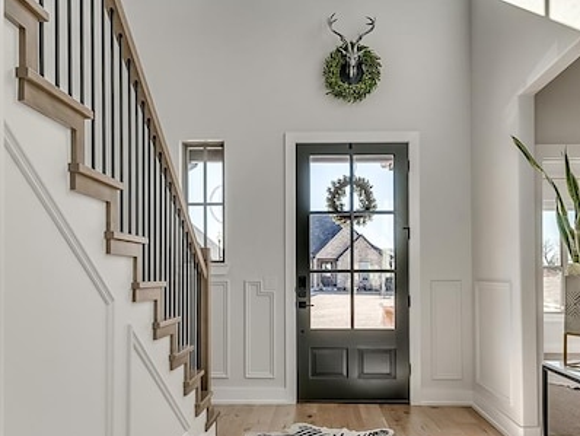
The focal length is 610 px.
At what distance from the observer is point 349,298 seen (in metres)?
4.96

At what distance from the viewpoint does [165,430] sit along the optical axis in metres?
2.93

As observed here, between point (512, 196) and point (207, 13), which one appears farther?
point (207, 13)

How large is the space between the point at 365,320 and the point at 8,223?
3.70m

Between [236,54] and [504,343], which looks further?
[236,54]

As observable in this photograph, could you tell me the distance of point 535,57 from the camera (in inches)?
139

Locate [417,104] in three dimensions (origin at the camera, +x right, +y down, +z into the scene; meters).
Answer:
(1.05, -0.93, 4.96)

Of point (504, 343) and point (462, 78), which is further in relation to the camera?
point (462, 78)

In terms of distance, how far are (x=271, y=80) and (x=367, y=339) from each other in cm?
225

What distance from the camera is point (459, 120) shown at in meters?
4.93

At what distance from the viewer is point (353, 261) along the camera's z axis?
497 centimetres

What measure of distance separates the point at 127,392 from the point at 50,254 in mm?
830

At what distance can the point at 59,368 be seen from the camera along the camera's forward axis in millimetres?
1863

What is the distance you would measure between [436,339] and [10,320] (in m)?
3.83

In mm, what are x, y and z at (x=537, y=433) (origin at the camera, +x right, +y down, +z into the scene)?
(1534, 1339, 3726)

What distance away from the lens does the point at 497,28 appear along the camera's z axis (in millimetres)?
4263

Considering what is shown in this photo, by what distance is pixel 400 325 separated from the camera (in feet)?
16.2

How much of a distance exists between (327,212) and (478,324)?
149 centimetres

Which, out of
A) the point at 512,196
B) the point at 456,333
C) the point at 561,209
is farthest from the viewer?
the point at 456,333

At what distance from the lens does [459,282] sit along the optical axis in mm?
4873

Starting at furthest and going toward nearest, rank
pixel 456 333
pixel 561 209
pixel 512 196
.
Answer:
pixel 456 333, pixel 512 196, pixel 561 209

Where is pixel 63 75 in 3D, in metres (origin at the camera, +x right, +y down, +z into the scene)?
(-1.71, -1.08, 4.78)

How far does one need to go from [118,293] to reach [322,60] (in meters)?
3.24
